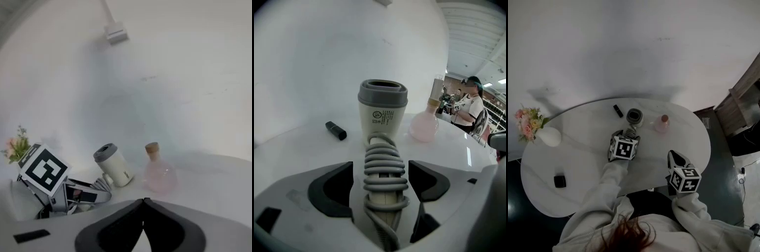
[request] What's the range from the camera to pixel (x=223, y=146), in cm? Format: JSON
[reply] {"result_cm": 40.3}
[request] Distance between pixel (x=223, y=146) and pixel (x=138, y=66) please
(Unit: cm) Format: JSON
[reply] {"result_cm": 57.6}
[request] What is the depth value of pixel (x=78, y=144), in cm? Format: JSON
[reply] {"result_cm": 54.0}
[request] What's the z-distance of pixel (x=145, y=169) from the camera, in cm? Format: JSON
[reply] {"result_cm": 23.8}
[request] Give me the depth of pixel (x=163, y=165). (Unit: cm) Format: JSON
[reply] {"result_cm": 21.0}
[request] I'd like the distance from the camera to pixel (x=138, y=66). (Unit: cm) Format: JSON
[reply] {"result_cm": 45.5}
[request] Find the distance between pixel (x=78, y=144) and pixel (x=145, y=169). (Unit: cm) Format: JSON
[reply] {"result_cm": 42.1}
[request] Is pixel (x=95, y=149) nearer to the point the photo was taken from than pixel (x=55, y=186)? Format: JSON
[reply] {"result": false}
